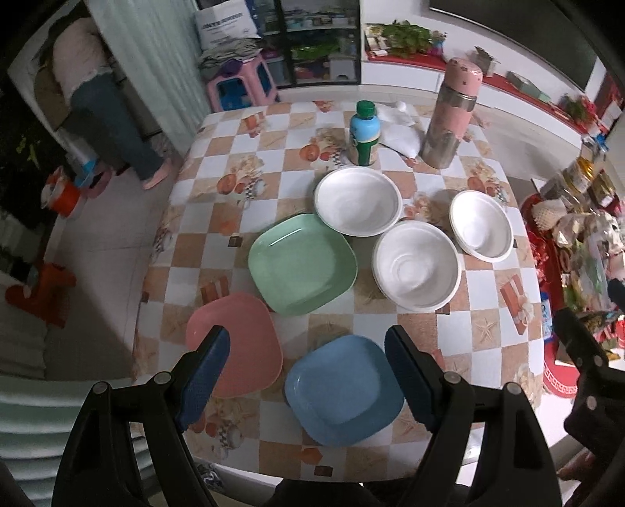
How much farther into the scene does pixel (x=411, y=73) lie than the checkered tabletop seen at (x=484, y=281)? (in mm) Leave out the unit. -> 784
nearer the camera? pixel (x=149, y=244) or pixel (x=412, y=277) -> pixel (x=412, y=277)
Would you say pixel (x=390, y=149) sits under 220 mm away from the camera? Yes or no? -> no
